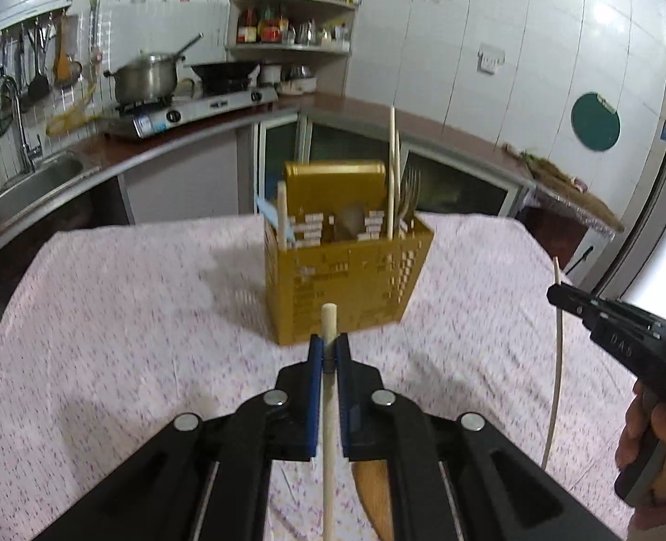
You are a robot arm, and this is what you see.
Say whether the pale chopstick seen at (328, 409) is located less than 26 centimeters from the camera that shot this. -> yes
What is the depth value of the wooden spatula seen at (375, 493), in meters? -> 0.190 meters
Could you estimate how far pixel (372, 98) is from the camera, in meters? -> 1.547 meters
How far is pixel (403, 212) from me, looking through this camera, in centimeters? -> 29.7 centimeters
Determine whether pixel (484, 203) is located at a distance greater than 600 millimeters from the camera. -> yes
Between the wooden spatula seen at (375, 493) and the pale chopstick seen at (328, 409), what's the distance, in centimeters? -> 15.4 centimeters
